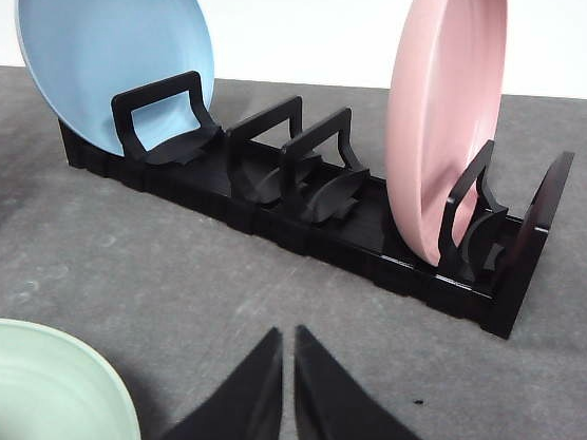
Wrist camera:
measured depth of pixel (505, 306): 28.2 centimeters.
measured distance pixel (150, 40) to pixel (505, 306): 38.8 centimeters.
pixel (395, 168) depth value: 24.7 centimeters.
